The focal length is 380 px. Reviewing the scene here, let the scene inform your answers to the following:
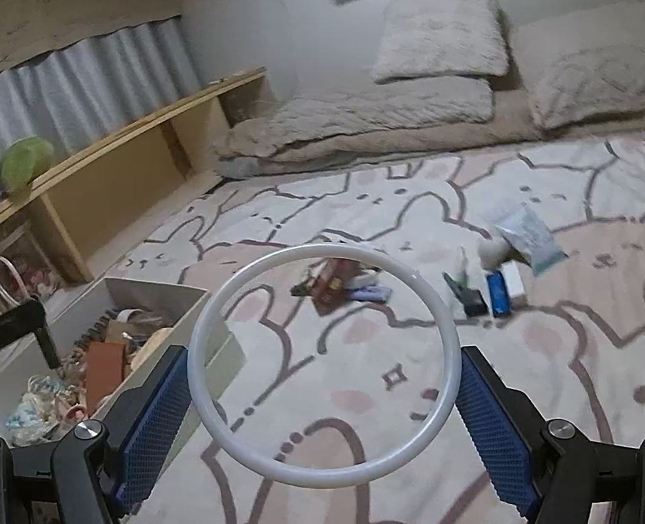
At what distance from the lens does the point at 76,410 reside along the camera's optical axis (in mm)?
340

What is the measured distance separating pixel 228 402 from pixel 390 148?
2.399ft

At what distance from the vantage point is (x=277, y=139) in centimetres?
105.1

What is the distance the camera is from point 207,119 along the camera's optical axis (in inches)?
48.39

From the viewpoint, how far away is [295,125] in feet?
3.366

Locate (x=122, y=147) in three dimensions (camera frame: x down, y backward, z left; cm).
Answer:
(-38.3, -113.6, 67.5)

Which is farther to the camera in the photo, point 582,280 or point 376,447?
point 582,280

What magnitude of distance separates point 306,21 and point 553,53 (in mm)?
885

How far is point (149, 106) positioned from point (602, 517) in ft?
5.240

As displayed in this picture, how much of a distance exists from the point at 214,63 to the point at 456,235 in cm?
139.7

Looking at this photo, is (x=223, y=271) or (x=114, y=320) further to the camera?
(x=223, y=271)

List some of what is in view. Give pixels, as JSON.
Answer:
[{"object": "white ring", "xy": [324, 366]}]

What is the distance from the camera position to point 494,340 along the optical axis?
37.1cm

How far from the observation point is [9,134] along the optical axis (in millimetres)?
809

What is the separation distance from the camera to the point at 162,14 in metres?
1.251

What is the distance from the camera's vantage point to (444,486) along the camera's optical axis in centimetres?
25.8

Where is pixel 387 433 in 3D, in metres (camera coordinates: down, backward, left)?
(0.157, -0.325, -0.059)

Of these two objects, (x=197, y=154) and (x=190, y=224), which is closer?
(x=190, y=224)
